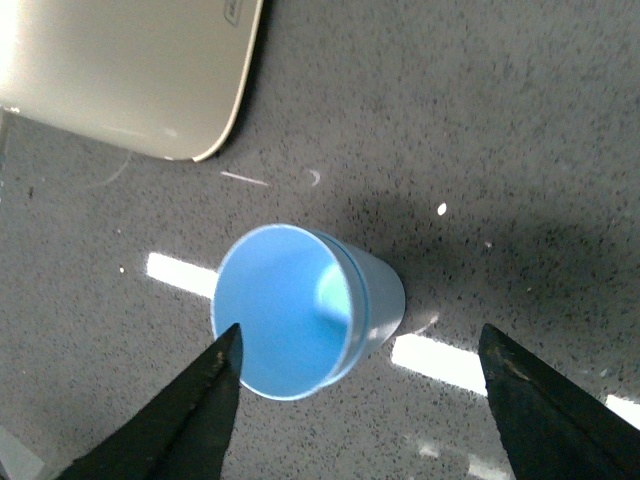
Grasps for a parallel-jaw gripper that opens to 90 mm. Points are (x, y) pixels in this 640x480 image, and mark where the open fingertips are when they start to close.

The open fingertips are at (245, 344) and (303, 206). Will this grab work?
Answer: Yes

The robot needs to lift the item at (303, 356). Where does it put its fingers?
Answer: [[289, 210], [317, 407]]

